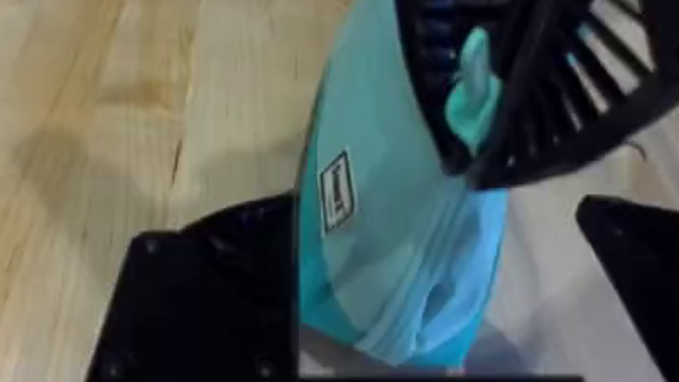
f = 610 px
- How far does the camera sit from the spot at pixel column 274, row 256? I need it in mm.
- Approximately 144 millimetres.
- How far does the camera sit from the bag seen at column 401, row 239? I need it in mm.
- Approximately 218 millimetres.
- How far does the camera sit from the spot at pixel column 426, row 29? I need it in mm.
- Approximately 166 millimetres.
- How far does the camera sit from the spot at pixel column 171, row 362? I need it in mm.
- Approximately 117 millimetres.
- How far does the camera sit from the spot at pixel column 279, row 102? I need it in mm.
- Approximately 342 millimetres.
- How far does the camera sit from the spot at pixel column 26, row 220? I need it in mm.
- Approximately 264 millimetres.
